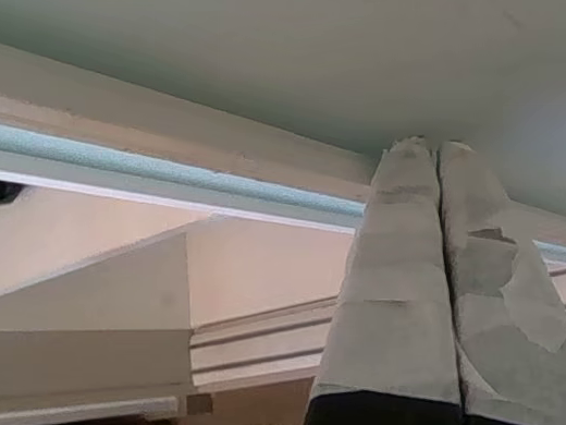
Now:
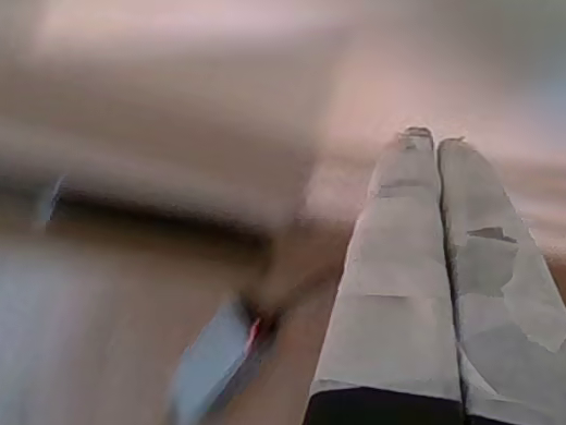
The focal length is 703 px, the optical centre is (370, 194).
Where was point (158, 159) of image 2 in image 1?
[36, 388]
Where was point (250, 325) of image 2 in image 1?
out of view
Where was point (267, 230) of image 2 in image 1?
[170, 419]
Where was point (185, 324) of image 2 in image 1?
out of view
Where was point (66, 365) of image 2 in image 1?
out of view
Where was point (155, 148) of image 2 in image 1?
[30, 380]
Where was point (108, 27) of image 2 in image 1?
out of view
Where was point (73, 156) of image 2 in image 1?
out of view
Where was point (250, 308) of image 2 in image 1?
out of view
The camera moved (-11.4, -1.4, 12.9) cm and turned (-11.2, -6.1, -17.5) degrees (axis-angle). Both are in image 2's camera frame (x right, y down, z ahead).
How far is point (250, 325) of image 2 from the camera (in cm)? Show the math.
Match in image 1: out of view, so can't triangulate
Estimated depth ≈ 118.6 cm
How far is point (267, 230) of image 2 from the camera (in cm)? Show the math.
Match in image 1: (170, 419)
Lens distortion: small
With the camera's turn undone = (170, 419) rotated by (11.2, 6.1, 17.5) degrees = (219, 218)
Disparity in x = 219 - 267 = -48 px
Pixels from centre = 219 - 370 = -151 px
Depth = (focal length · move right - pixels from centre · move ahead) / disparity = (703 · (-11.4) - (-151) · 12.9) / (-48) = (-8014.2 - (-1947.9)) / (-48) = -6066.3 / (-48) = 126.4 cm
